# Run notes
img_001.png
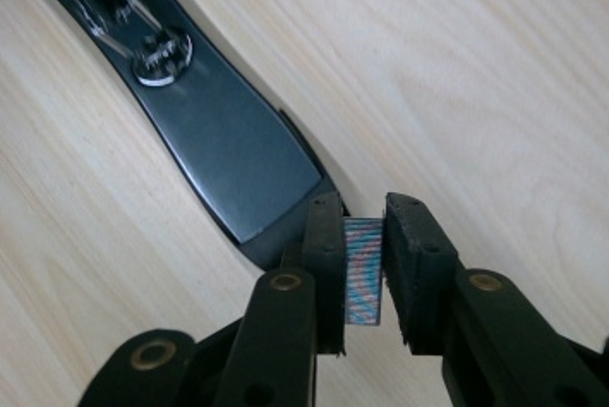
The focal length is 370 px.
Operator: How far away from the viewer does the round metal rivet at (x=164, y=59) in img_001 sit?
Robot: Around 154mm.
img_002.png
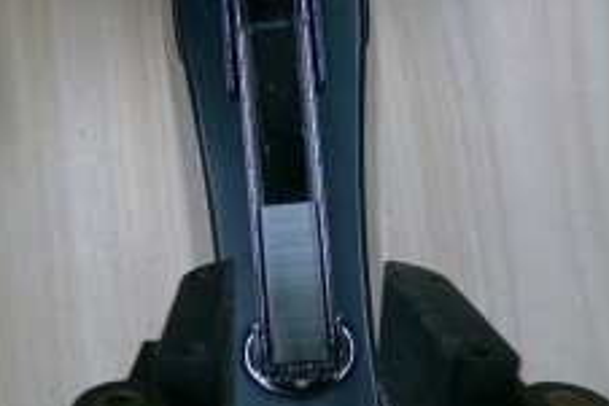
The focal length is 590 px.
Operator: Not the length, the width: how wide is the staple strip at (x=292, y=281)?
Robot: I'd put it at 11mm.
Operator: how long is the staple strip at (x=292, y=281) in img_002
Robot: Around 34mm long.
